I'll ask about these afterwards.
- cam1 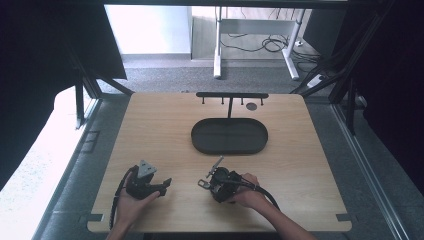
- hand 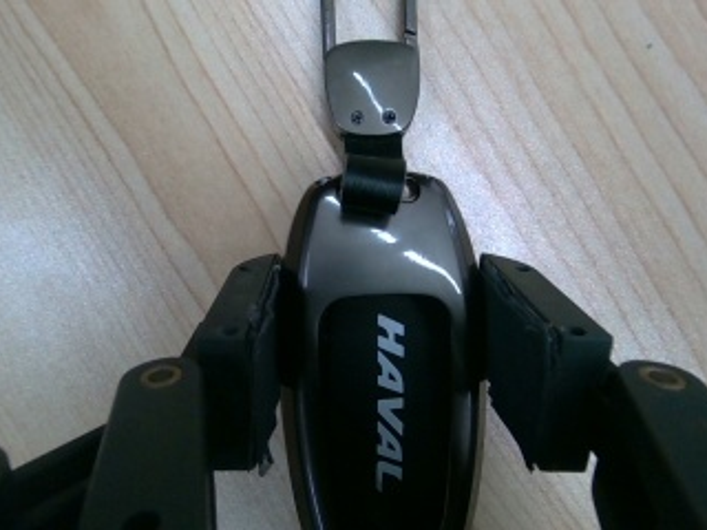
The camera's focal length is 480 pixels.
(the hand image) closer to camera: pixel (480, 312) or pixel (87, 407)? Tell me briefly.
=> Pixel (480, 312), I think.
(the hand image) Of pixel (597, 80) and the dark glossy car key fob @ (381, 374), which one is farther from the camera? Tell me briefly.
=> The more distant is pixel (597, 80).
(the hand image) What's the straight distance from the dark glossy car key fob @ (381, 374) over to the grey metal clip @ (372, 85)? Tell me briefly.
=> Somewhere around 60mm.
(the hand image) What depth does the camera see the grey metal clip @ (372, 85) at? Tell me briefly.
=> Maybe 102mm.
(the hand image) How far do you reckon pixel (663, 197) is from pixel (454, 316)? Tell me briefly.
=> Around 69mm, point to point.
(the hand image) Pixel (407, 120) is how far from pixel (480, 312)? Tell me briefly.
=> Best guess: 41mm.
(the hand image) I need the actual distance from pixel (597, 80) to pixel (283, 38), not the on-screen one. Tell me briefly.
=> About 74mm apart.
